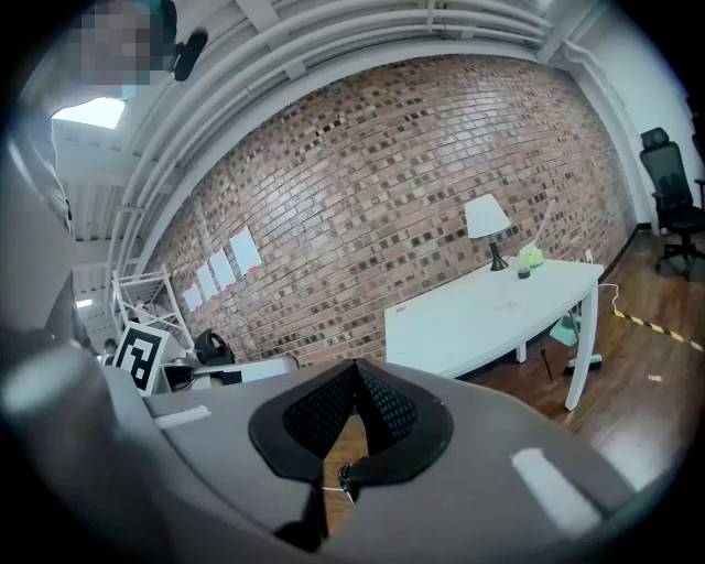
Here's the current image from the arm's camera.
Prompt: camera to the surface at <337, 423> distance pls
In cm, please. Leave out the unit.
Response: 8.2

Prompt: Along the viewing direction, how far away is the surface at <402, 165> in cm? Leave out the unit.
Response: 82.7

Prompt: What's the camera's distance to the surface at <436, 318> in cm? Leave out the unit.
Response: 58.4

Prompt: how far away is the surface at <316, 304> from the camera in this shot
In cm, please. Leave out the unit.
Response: 102.5

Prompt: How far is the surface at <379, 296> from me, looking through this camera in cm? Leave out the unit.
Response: 95.8

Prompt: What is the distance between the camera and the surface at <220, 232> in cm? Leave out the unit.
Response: 108.0

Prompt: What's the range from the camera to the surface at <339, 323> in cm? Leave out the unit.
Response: 101.9

